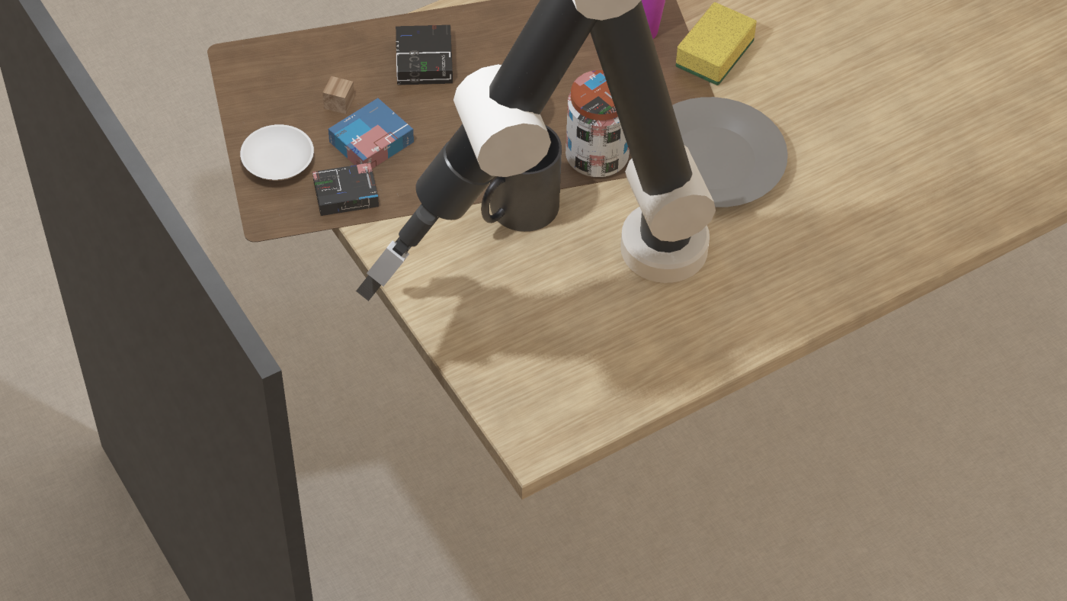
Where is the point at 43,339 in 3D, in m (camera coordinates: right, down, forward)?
(-0.776, 0.062, 3.325)

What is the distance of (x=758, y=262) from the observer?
2.60 meters

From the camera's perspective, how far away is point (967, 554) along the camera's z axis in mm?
3112

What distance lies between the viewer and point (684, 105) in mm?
2737

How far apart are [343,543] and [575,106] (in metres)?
0.85

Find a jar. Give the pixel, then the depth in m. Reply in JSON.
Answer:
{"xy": [594, 128], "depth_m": 2.601}

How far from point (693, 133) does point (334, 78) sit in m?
0.47

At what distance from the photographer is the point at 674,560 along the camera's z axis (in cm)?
309.8

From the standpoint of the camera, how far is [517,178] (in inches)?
100.21

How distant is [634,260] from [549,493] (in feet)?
2.28

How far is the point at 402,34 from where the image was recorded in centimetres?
279.2

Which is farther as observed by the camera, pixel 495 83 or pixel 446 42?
pixel 446 42

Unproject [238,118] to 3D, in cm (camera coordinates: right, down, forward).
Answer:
(-38.4, -23.7, 273.2)

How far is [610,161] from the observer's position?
2652 mm

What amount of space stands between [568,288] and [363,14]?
1349mm

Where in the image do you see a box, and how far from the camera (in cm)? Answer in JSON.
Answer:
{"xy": [424, 55], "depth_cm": 276.9}

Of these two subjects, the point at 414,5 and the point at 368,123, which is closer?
the point at 368,123

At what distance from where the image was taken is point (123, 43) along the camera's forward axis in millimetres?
3722
